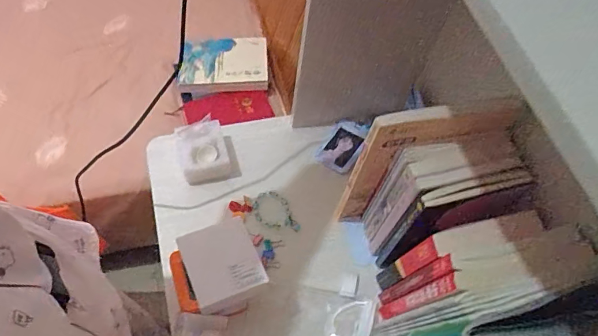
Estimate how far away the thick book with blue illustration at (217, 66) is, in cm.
116.2
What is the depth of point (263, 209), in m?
0.715
